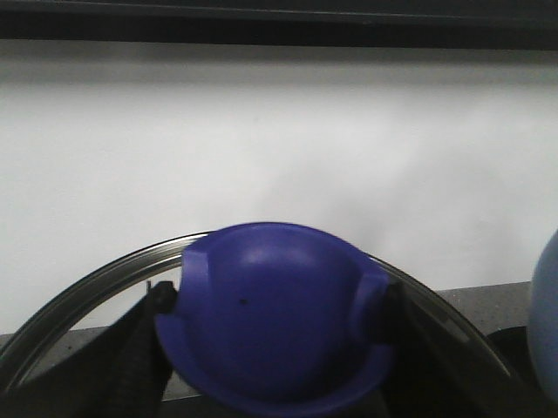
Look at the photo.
The image puts the spot at [227, 245] at a depth of 11.7cm.
Measured from the camera, the spot at [360, 51] is 36.7cm away.
Relative to the camera, the spot at [70, 77] sits at a depth of 32.9cm.
In this image, the depth of the spot at [406, 224] is roughly 47.5cm.
